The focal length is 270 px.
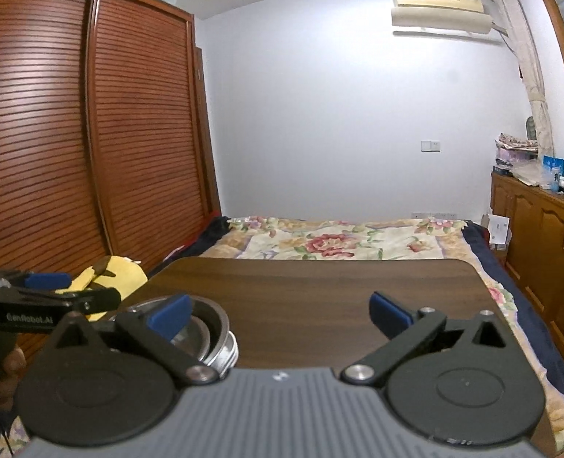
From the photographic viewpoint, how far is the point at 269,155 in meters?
2.256

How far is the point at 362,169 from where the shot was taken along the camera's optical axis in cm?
204.3

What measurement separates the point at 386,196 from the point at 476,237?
100.4cm

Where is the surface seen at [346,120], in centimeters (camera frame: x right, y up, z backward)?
(50.2, 85.1, -196.4)

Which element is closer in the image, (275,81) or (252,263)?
(252,263)

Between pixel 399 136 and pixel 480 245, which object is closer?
pixel 480 245

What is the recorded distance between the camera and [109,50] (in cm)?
73.9

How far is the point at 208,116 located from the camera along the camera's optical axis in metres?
2.313

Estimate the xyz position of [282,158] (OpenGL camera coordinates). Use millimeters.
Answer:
(1, 592, -2224)

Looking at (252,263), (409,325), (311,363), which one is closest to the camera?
(409,325)

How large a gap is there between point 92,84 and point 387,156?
77.06 inches

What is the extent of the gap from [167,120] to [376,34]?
67.64 inches

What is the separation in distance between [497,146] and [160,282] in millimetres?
2323

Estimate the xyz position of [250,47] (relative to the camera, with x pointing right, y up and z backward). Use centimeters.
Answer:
(-27.8, 159.1, -198.4)

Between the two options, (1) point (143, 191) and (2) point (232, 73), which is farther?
(2) point (232, 73)

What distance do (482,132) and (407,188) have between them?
82.2 cm

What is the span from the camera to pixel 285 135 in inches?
84.79

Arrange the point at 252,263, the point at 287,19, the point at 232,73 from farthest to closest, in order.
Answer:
the point at 232,73, the point at 287,19, the point at 252,263

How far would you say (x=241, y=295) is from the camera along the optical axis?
1.478 feet

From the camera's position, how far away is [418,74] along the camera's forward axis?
65.25 inches

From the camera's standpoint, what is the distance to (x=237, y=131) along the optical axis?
89.49 inches

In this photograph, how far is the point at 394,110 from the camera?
71.54 inches

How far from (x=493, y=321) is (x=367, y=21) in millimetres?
2382
